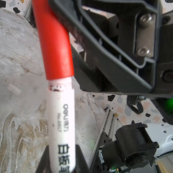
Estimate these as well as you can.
The nearer to the camera, of the barrel at column 61, row 122 and the point at column 167, row 164, is the barrel at column 61, row 122.
In this image, the depth of the point at column 60, row 128 is roughly 59 mm.
Along the camera's viewing axis, the point at column 17, row 45 is 414 mm out.
The photo places the cap at column 53, row 39 at a depth of 52 mm.
The distance separating the barrel at column 61, row 122 and the cap at column 53, row 39 is roughly 39 mm.
Comparing the point at column 149, row 143 with the point at column 143, row 38, the nearer to the camera is the point at column 143, row 38.
